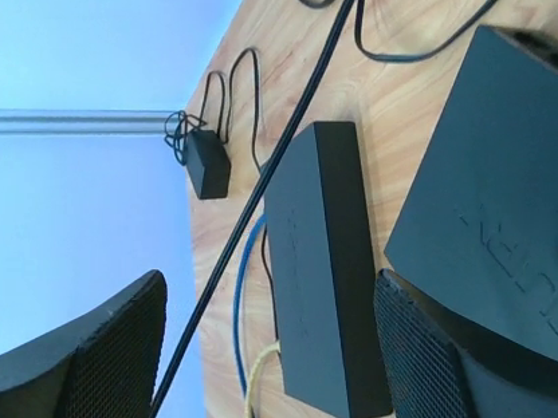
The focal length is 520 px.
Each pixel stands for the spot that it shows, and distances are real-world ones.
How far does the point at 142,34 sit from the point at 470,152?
0.46 meters

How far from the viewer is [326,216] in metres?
0.28

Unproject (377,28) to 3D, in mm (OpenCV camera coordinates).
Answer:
(50, -91, 264)

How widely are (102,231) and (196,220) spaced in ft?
0.51

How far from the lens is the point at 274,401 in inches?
17.72

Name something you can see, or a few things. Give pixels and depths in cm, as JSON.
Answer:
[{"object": "walls", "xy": [12, 14], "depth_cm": 47.5}]

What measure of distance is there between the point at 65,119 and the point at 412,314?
0.76 m

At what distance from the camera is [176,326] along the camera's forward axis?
79.9 cm

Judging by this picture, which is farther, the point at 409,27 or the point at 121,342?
the point at 409,27

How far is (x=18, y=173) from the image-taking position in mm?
760

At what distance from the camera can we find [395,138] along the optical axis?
25.5 cm

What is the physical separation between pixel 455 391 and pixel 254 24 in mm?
412

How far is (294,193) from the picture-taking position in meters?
0.32

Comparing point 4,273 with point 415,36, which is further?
point 4,273

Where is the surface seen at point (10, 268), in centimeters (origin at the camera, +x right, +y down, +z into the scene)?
(-38.6, 8.6, 73.9)

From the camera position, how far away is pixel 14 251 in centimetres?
74.3

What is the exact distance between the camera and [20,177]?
2.497 ft

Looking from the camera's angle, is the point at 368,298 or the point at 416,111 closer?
the point at 416,111
